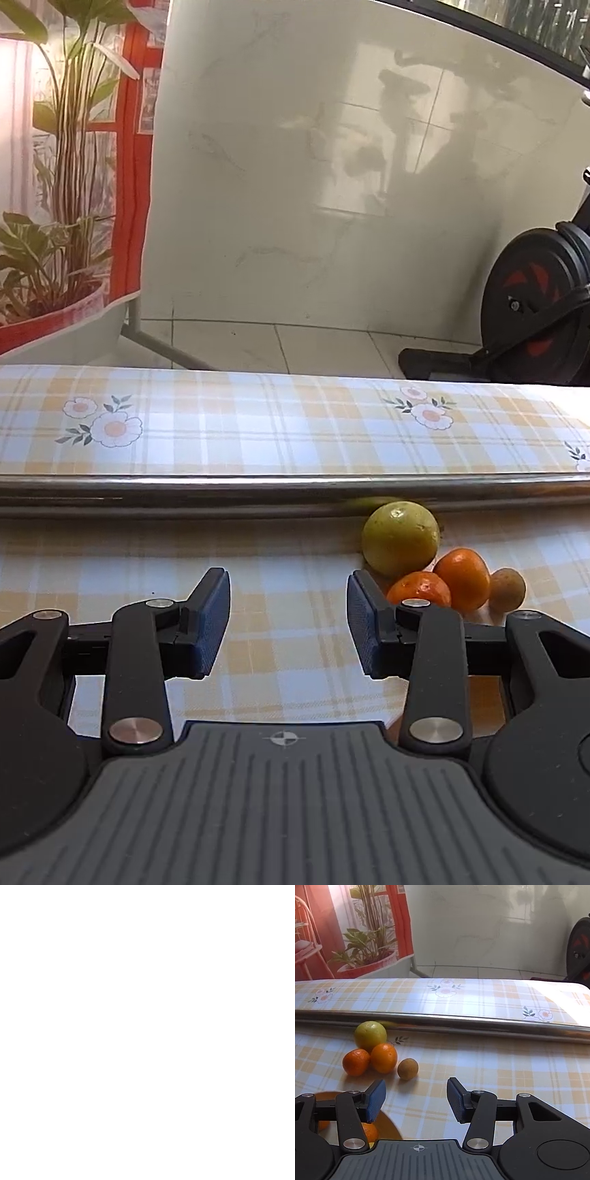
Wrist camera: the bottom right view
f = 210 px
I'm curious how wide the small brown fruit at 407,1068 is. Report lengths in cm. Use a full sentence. Side to side, the width of the small brown fruit at 407,1068 is about 2.8cm.
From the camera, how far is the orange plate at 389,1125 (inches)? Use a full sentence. The orange plate at 389,1125 appears at a camera distance of 7.8in.
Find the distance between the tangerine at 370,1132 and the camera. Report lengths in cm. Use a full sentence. The z-distance from the camera to the tangerine at 370,1132 is 18.7cm.
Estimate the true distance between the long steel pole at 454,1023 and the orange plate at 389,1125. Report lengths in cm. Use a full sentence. The orange plate at 389,1125 lies at a distance from the long steel pole at 454,1023 of about 16.1cm.
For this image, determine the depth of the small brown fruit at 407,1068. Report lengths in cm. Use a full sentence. Seen from the camera, the small brown fruit at 407,1068 lies at a depth of 25.2cm.
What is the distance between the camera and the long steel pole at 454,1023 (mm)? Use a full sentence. In this image, the depth of the long steel pole at 454,1023 is roughly 288mm.
